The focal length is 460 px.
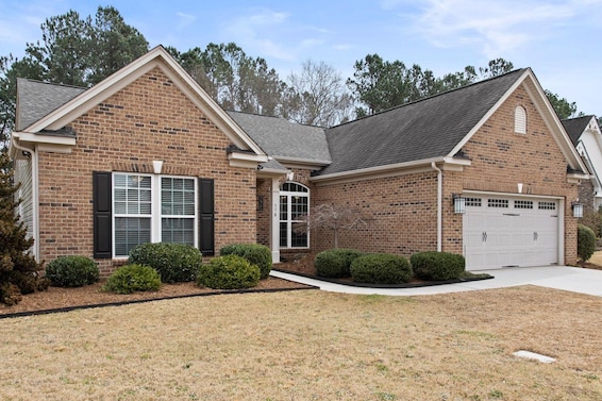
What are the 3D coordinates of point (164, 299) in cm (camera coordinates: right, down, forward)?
(-253, 183, 855)

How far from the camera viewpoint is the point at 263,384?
4451 mm

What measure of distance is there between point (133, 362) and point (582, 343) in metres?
5.64

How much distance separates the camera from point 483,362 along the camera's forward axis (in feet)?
17.3

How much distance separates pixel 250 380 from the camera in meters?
4.56

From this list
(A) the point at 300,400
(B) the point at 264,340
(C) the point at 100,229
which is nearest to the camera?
(A) the point at 300,400

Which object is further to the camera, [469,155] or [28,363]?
[469,155]

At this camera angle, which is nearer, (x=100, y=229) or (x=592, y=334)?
(x=592, y=334)

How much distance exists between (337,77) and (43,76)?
20256mm

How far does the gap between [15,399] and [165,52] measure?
8.77m

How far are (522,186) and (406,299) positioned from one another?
7425 millimetres

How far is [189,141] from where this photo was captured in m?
11.4

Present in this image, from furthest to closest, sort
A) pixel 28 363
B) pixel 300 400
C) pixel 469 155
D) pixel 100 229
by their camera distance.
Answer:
1. pixel 469 155
2. pixel 100 229
3. pixel 28 363
4. pixel 300 400

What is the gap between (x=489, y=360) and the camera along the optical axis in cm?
537

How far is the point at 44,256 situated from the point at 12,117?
2321cm

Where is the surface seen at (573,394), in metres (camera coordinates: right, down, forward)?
(2.52, 1.79, 4.38)

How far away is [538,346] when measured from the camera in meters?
6.00

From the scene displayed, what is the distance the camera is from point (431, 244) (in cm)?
1267

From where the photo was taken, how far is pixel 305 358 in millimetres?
5264

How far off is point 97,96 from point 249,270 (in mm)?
5190

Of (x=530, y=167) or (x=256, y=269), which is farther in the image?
(x=530, y=167)

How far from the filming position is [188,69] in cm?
3270

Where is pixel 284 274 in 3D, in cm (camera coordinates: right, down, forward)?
(-46, 204, 1275)
